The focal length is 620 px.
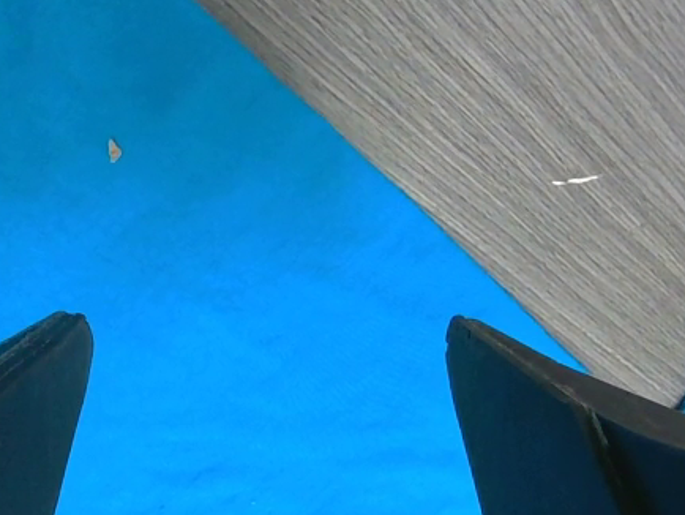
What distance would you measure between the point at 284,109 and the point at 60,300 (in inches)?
3.71

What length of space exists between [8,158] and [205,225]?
6.2 cm

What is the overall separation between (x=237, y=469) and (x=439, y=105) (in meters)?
0.158

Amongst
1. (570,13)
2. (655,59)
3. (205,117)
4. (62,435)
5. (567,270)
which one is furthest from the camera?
(567,270)

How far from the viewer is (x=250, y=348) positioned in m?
0.225

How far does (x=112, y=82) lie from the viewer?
172 mm

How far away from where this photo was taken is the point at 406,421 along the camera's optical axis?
0.268 m

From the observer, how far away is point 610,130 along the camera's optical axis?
250mm

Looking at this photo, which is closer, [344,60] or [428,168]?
[344,60]

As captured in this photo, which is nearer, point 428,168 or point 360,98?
point 360,98

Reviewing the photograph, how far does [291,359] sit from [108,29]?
0.130 meters

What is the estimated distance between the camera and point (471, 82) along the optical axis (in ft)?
0.716

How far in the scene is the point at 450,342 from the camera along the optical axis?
15.3 centimetres

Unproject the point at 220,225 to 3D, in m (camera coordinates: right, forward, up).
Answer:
(-0.041, 0.202, 0.011)

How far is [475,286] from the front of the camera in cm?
25.4

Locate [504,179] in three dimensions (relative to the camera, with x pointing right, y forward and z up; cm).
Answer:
(6.0, 24.0, 2.9)

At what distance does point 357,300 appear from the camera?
235mm

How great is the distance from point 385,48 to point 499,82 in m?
0.047

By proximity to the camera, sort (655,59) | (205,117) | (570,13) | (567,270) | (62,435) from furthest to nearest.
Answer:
(567,270) > (655,59) > (570,13) > (205,117) > (62,435)

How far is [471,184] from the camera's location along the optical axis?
23.5cm

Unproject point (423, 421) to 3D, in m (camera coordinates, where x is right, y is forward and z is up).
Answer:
(0.034, 0.272, -0.070)

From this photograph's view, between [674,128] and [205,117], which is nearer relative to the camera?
[205,117]

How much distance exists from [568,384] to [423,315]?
14.8 cm
